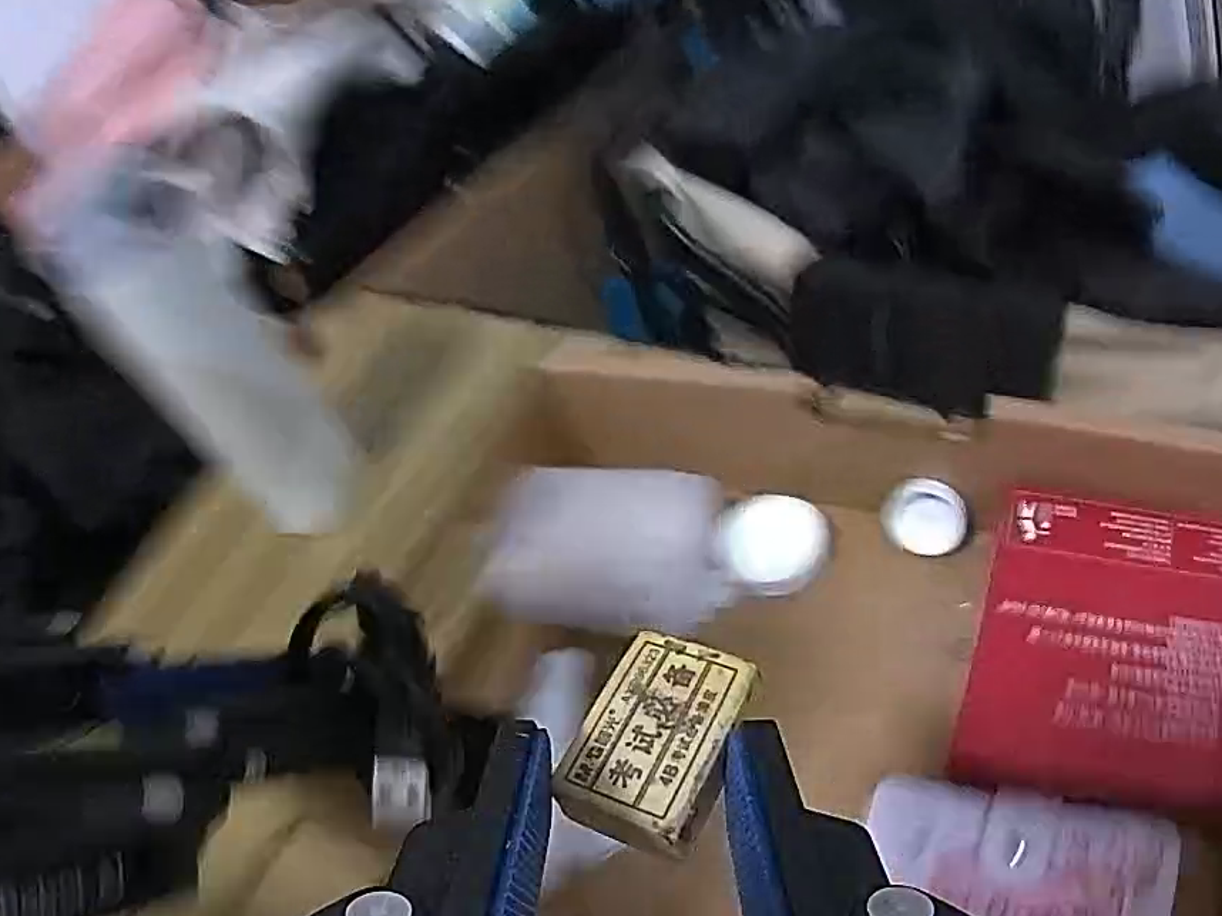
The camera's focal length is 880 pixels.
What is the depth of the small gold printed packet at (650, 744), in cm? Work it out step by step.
Real span ≈ 3.2 cm
Opposite edges: (614, 838), (692, 641)
Span in the image = √((692 - 614)² + (838 - 641)²) = 212 px
Distance = focal length · real span / span in the image = 880 · 3.2 / 212 = 13.3 cm
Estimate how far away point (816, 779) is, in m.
0.295
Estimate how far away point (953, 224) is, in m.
0.400
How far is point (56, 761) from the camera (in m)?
0.105
